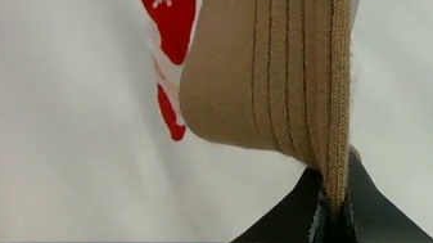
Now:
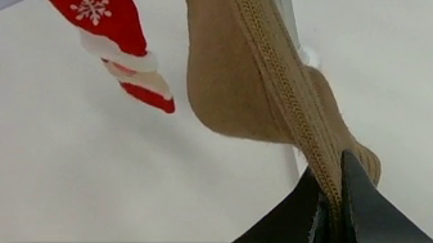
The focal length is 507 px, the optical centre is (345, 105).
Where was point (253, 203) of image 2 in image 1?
[256, 187]
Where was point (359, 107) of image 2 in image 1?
[381, 124]
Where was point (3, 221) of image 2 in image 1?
out of view
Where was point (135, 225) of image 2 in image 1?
[133, 171]
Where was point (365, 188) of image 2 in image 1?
on the gripper
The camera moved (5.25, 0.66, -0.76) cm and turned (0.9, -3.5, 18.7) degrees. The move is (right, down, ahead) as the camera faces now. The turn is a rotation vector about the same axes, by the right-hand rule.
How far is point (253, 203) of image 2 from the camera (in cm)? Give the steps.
In image 1: (256, 187)
Lens distortion: small
Corrected for the turn = (256, 187) rotated by (-0.9, 3.5, -18.7) degrees = (319, 214)
Disparity in x = 319 − 253 = 66 px
Pixels from centre = 319 − 345 = -26 px
Depth = (focal length × move right − pixels from centre × move ahead) / disparity = (507 × 5.25 − (-26) × (-0.76)) / 66 = (2661.75 − 19.76) / 66 = 2641.99 / 66 = 40.0 cm
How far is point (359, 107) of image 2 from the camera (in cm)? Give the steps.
In image 1: (381, 124)
Lens distortion: small
Corrected for the turn = (381, 124) rotated by (-0.9, 3.5, -18.7) degrees = (417, 114)
Disparity in x = 417 − 359 = 58 px
Pixels from centre = 417 − 345 = 72 px
Depth = (focal length × move right − pixels from centre × move ahead) / disparity = (507 × 5.25 − 72 × (-0.76)) / 58 = (2661.75 − (-54.72)) / 58 = 2716.47 / 58 = 46.8 cm
